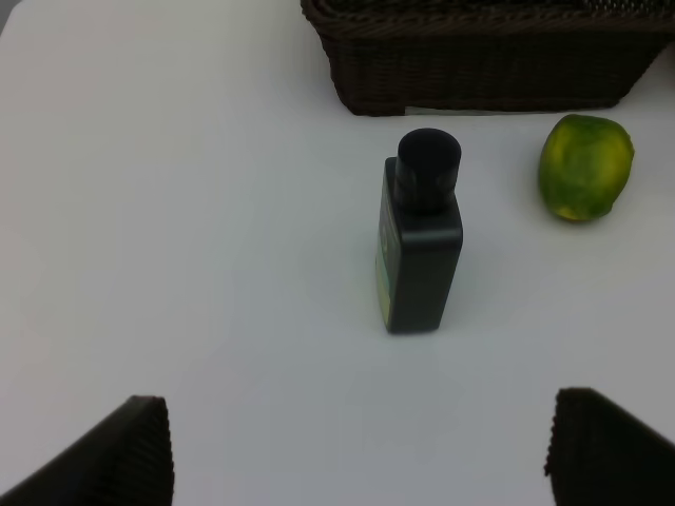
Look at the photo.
**In a mirrored copy of the camera image, which side of the pump bottle seen at 418,238 would the green fruit seen at 584,167 appear on: left or right?**
left

**If the gripper drifted off the green fruit seen at 584,167 and ended up over the pump bottle seen at 418,238, which way did it drift, left or right?**
left

**Swinging the camera right or left would put the dark basket seen at 485,63 closer to the centre of view. Which is it?**
right

